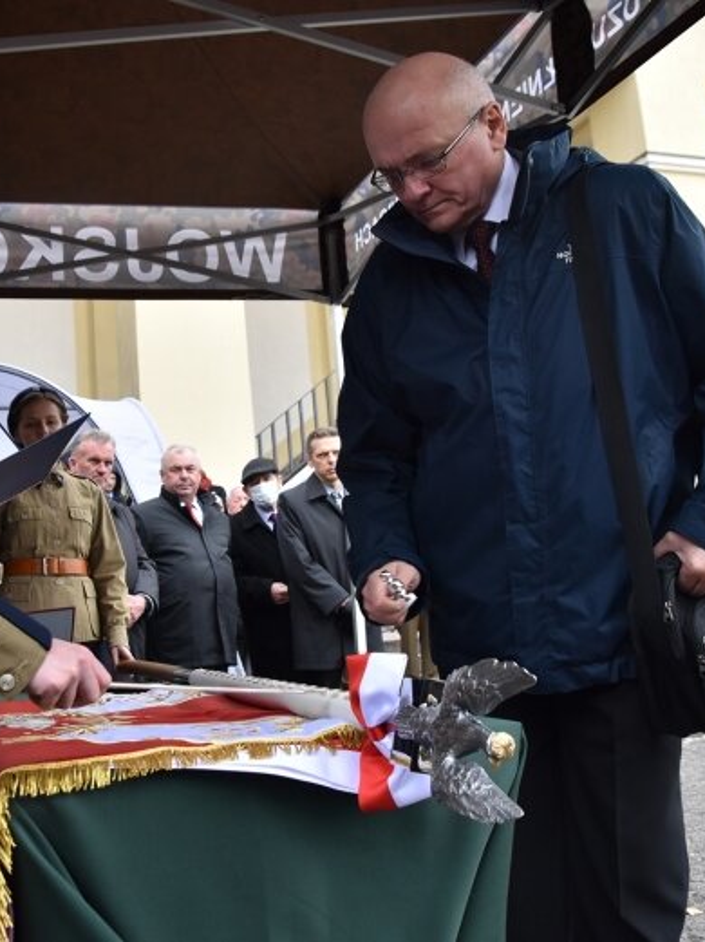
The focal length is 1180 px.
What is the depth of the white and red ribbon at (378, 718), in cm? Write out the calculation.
Edges: (381, 652), (394, 809)
Real size ~ 20.7 cm
Apparent size = sqrt((394 - 381)**2 + (809 - 652)**2) = 158 px
Depth = focal length * real size / apparent size = 1180 * 20.7 / 158 = 154.6 cm
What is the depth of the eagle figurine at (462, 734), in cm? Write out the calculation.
Edges: (483, 659), (483, 824)
Real size ~ 20.6 cm
Apparent size = 824 - 659 = 165 px
Depth = focal length * real size / apparent size = 1180 * 20.6 / 165 = 147.3 cm
